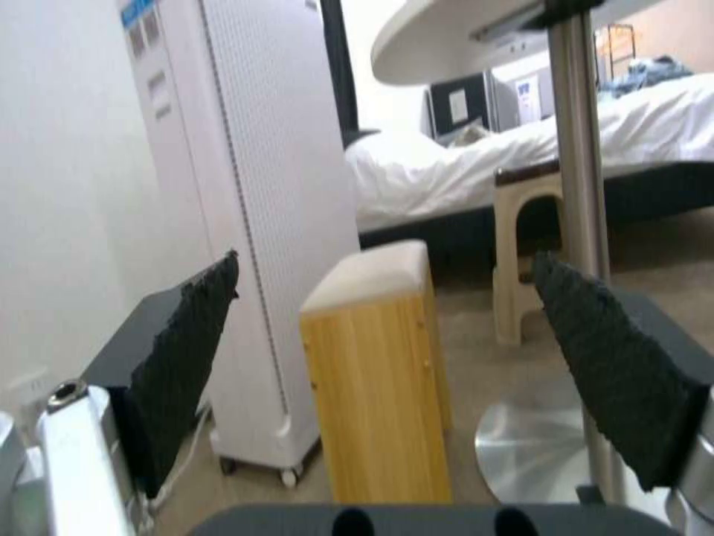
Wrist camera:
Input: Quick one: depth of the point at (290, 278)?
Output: around 983mm
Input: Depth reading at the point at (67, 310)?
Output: around 1033mm
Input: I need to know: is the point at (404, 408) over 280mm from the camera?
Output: yep
